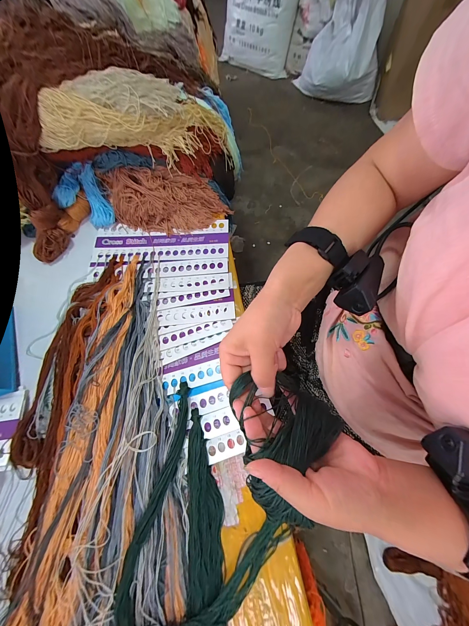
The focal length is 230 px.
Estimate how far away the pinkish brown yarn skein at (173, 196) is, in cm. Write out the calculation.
Opposite edges: (113, 210), (228, 207)
Physical span ~ 20.1 cm
Span in pixels = sqrt((228 - 113)**2 + (210 - 207)**2) = 115 px
Distance from the camera = focal length * physical span / span in pixels = 230 * 20.1 / 115 = 40.2 cm
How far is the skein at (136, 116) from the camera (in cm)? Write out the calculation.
Opposite edges: (37, 105), (227, 126)
Physical span ~ 29.3 cm
Span in pixels = sqrt((227 - 37)**2 + (126 - 105)**2) = 191 px
Distance from the camera = focal length * physical span / span in pixels = 230 * 29.3 / 191 = 35.3 cm
